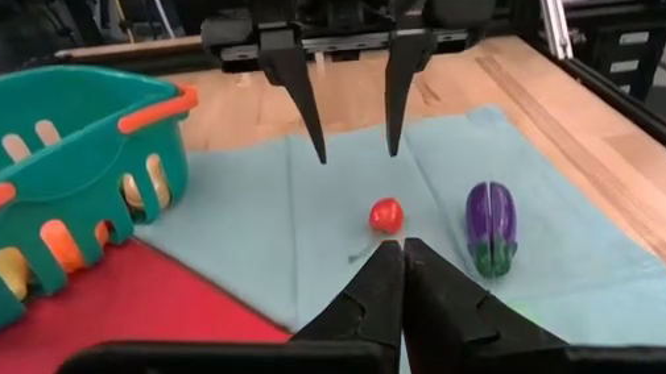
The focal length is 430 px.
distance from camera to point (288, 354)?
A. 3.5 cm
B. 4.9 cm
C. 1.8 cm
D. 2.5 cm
A. 3.5 cm
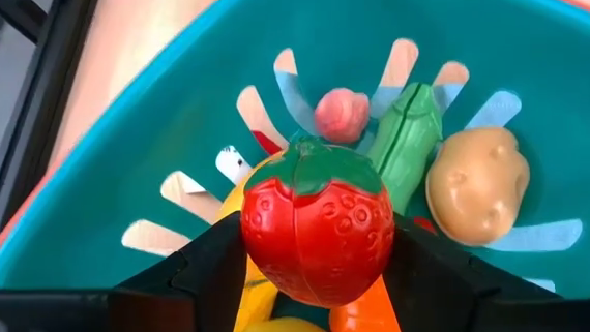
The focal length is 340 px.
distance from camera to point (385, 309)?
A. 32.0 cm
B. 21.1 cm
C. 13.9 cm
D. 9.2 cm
C. 13.9 cm
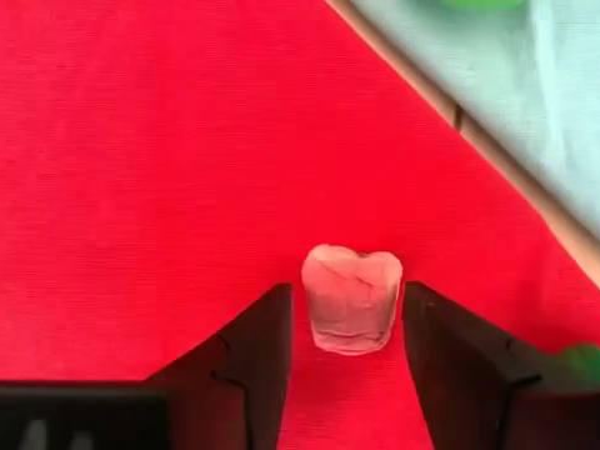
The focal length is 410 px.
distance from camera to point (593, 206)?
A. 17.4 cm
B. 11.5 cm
B. 11.5 cm
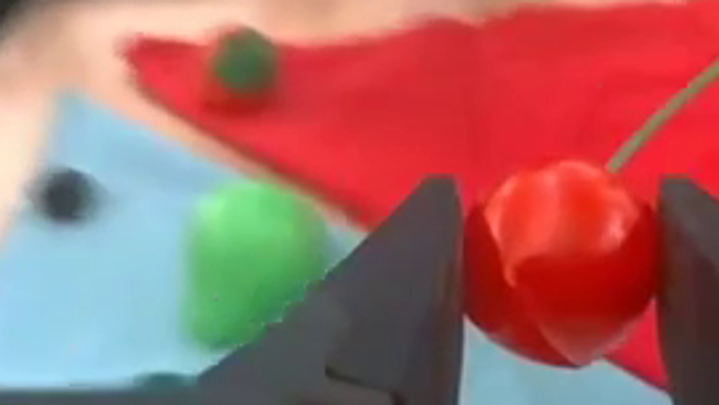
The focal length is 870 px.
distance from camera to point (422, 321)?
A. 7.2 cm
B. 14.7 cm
A. 7.2 cm
